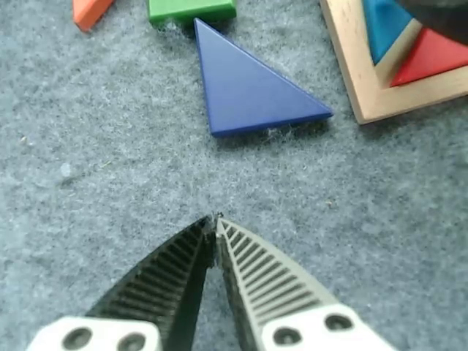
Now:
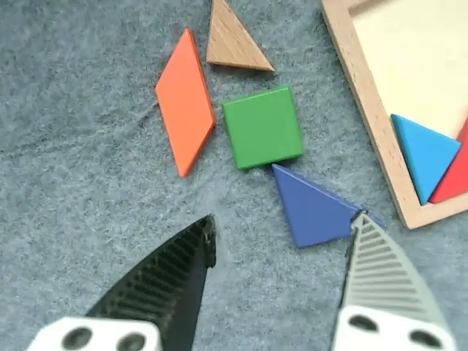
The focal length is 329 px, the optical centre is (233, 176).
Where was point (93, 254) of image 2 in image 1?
out of view
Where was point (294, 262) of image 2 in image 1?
[208, 168]
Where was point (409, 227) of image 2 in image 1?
[365, 119]
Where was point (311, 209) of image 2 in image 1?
[237, 79]
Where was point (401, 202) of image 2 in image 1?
[354, 81]
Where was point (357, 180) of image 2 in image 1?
[302, 63]
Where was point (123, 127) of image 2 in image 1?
out of view
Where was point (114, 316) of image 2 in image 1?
on the gripper
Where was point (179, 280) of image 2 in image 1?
on the gripper
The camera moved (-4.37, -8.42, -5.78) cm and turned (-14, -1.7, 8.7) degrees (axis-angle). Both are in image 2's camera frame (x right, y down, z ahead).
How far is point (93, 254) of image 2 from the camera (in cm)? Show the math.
In image 1: out of view, so can't triangulate
Depth ≈ 20.3 cm
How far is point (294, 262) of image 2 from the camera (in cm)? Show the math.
In image 1: (208, 168)
Lens distortion: small
With the camera's turn undone = (208, 168) rotated by (14, 1.7, -8.7) degrees = (210, 89)
Parallax in y = 89 - 262 = -173 px
Pixels from centre = 89 - 176 = -87 px
Depth = (focal length * move down - pixels from centre * move ahead) / parallax = (329 * (-8.42) - (-87) * (-5.78)) / (-173) = (-2770.18 - 502.86) / (-173) = -3273.04 / (-173) = 18.9 cm
